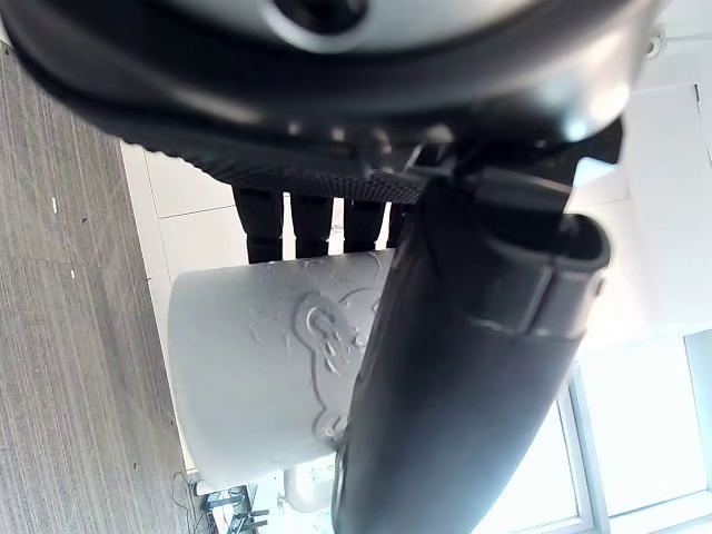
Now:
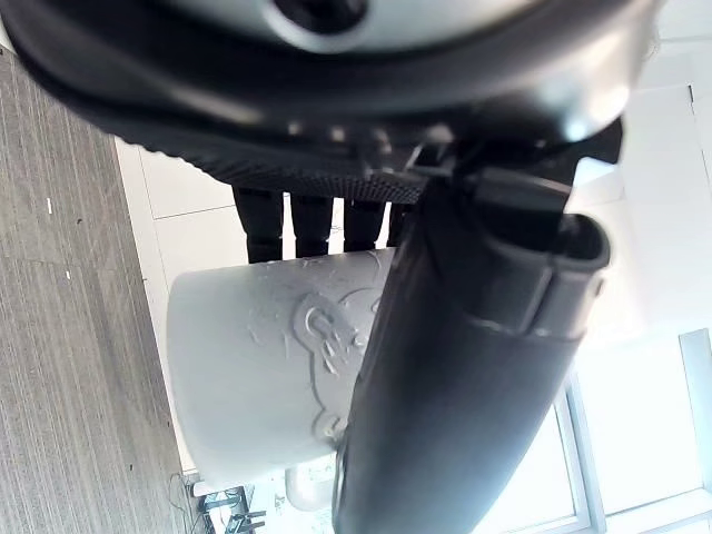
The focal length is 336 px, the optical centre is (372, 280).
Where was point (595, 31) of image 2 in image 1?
on the gripper
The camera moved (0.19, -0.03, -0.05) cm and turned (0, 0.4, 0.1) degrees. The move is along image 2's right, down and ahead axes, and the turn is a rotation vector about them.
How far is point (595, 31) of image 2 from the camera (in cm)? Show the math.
In image 1: it moves with the camera, so can't triangulate
Depth ≈ 4.2 cm
